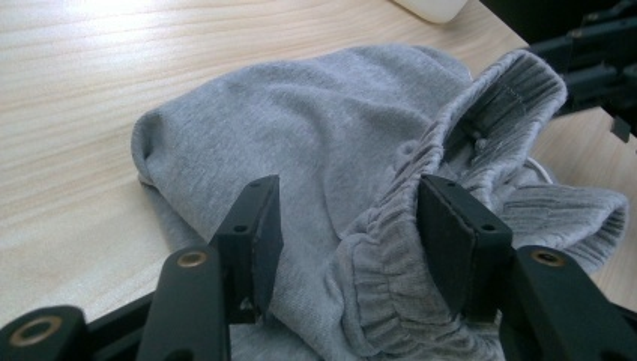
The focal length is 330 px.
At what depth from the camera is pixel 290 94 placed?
0.551 feet

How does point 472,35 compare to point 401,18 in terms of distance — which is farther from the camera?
point 472,35

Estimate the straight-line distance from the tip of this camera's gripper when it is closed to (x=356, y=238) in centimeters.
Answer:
1.7

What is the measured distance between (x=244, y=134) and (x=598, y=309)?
0.128 metres

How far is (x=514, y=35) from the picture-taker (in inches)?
16.37

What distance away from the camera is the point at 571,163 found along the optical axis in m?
0.298

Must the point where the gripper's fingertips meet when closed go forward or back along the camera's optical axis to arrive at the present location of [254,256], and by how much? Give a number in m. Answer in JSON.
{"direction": "back", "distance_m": 0.040}

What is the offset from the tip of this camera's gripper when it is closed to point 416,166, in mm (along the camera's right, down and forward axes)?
(29, -13, 16)

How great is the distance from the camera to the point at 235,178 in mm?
126

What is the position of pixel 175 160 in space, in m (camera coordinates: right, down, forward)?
(-0.054, -0.008, 0.122)

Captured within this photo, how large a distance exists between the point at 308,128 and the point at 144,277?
3.86 inches

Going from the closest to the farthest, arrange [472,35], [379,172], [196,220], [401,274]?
[401,274] < [196,220] < [379,172] < [472,35]

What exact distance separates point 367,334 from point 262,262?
5.1 cm

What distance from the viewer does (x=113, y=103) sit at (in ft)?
0.536

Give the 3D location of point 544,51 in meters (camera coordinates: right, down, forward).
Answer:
(0.140, -0.080, 0.201)

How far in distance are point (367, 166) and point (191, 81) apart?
0.113 metres

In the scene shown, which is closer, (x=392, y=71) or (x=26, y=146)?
(x=26, y=146)

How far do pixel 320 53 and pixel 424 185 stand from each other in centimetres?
18.1

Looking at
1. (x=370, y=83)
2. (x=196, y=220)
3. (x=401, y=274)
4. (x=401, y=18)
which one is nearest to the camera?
(x=401, y=274)

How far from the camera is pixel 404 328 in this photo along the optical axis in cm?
9.9

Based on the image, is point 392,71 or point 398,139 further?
point 392,71

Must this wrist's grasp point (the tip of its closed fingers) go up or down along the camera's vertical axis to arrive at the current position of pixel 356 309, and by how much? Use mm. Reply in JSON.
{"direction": "down", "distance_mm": 35}

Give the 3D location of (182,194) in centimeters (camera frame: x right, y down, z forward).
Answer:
(-5.0, 0.5, 12.0)

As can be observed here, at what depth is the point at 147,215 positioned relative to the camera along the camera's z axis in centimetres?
14.1

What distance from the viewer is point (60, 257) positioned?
0.122 m

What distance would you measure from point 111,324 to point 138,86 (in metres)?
0.149

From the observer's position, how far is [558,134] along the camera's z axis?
317 millimetres
